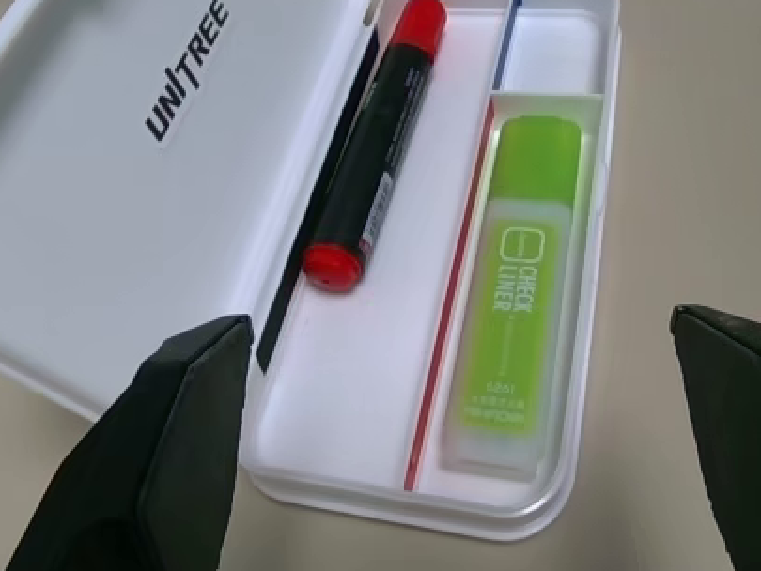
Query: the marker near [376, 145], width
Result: 1.8 cm.
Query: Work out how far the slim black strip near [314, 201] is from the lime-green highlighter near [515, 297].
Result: 7.1 cm.
